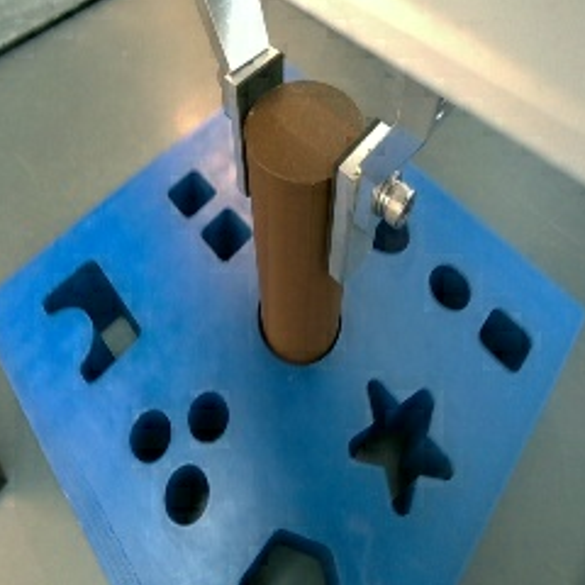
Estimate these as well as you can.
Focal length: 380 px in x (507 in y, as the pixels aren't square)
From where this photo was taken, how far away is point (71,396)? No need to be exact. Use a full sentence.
The estimated depth of point (71,396) from the camera is 0.17 m.
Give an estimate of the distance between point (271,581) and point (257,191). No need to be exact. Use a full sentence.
Measured point to point, point (271,581) and point (257,191) are 0.15 m apart.
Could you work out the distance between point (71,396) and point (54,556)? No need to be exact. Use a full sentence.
As the crow flies, point (71,396) to point (54,556) is 0.07 m.
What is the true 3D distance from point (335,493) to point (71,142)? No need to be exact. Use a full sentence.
From point (335,493) to point (71,142) it is 0.30 m.
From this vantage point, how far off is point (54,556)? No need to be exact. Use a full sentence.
Point (54,556) has a depth from the camera of 0.19 m.
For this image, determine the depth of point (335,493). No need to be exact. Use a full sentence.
Relative to the camera, point (335,493) sits at a depth of 0.16 m.
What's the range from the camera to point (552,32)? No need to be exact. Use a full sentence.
The camera is separated from point (552,32) by 0.06 m.
